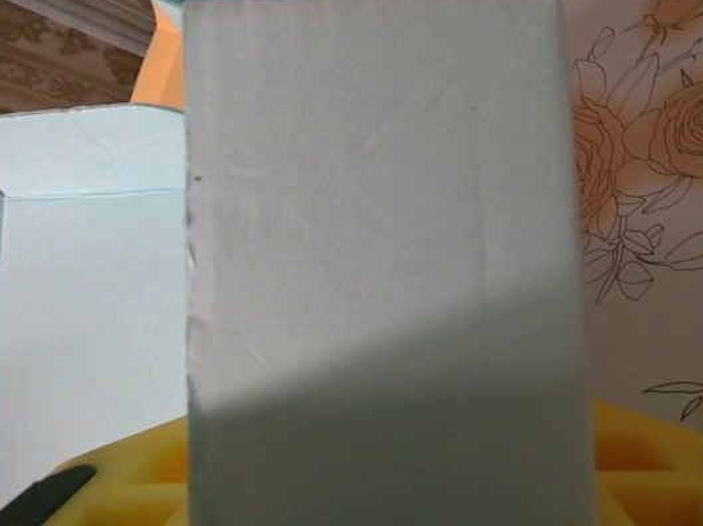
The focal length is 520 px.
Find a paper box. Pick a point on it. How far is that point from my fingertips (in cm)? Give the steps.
Where the fingertips would meet: at (403, 404), depth ≈ 9.3 cm
Paper box: at (386, 365), depth ≈ 5.0 cm
Forward = object depth - fingertip depth = 5.0 - 9.3 = -4.3 cm
Right of the fingertips ≈ -0.2 cm
Down from the fingertips ≈ -2.0 cm
Distance = √(forward² + right² + down²) = √((-4.3)² + (-0.2)² + (-2.0)²) = 4.7 cm
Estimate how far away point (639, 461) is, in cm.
6.4
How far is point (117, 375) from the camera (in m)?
0.153
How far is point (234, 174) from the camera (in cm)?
5.1
